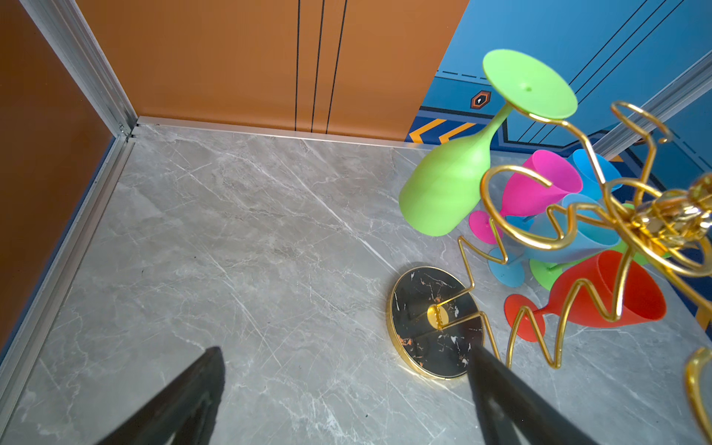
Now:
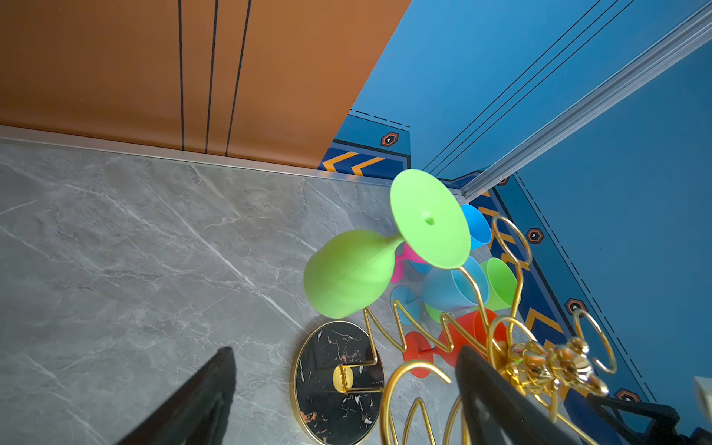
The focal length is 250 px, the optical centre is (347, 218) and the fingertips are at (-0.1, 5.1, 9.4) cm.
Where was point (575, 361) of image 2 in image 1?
out of view
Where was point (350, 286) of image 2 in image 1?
[446, 185]
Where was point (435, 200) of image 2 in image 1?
[535, 75]
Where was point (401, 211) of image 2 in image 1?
[499, 80]
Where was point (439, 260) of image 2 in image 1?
[545, 112]
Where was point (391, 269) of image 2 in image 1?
[486, 162]
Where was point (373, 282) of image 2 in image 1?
[469, 177]
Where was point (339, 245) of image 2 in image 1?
[432, 153]
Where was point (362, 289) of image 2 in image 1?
[458, 187]
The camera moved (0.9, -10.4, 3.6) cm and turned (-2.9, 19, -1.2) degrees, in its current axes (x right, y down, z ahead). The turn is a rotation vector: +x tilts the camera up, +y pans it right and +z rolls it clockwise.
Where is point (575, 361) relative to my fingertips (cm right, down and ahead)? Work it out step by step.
Same point in image 1: out of view, so can't triangulate
Depth ~ 14.9 cm
Right of the camera ~ 13.6 cm
Down from the camera ~ 8.0 cm
From the fingertips = (right, down, depth) - fingertips = (13.6, 8.0, 14.9) - (-0.1, 5.1, 9.4) = (13.7, 2.9, 5.5) cm
If I closed now, would that point be between the fingertips? no
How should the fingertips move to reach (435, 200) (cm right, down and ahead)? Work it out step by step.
Same point in image 1: (535, 75)
Lens distortion: small, but non-square pixels can throw off triangulation
Depth ~ 20.0 cm
Right of the camera = (x - centre x) * depth / focal length = (435 - 347) * 20.0 / 250 = 7.0 cm
Down from the camera = (y - centre y) * depth / focal length = (200 - 218) * 20.0 / 250 = -1.4 cm
From the fingertips = (right, down, depth) - fingertips = (7.0, -1.4, 20.0) - (-0.1, 5.1, 9.4) = (7.1, -6.5, 10.6) cm
If I closed now, would that point be between the fingertips? no
